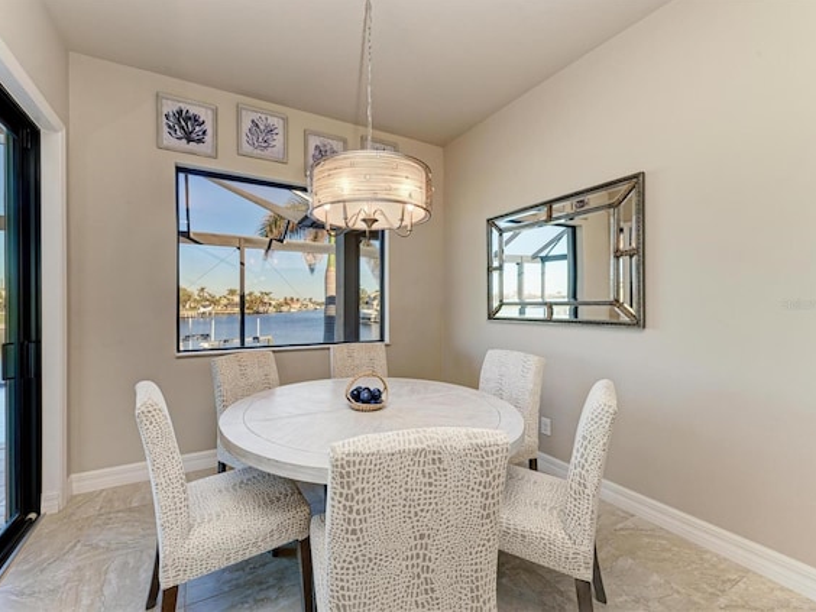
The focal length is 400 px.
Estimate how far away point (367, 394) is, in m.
1.861
